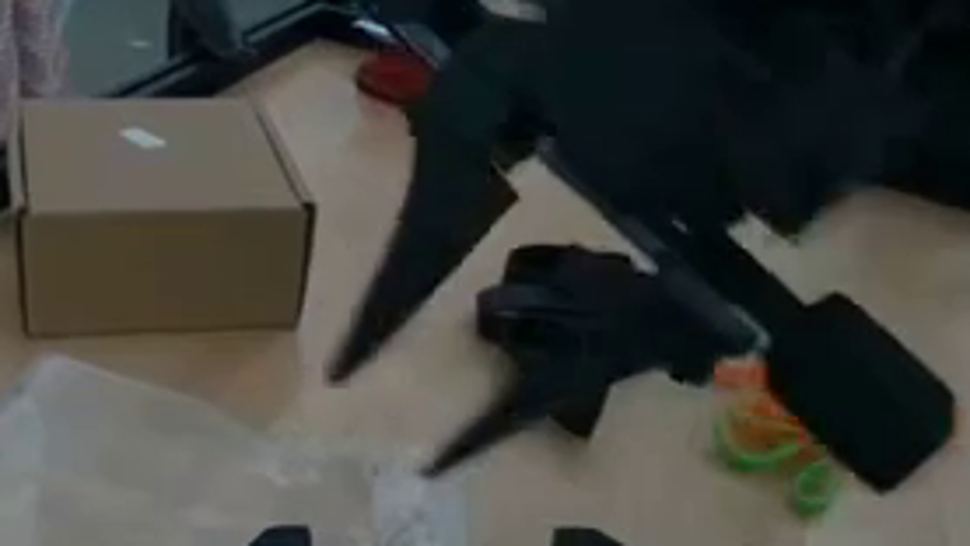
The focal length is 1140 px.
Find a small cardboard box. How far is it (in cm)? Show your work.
Position in the image: (162, 201)
Edges: (20, 219), (314, 208)
Size in the image = sqrt((314 - 20)^2 + (219 - 208)^2) = 294 px
Actual size ≈ 10.1 cm
Distance = focal length * actual size / size in the image = 1140 * 10.1 / 294 = 39.2 cm
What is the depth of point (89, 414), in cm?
37.5
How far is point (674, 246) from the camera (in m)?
0.265
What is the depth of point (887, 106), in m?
0.199
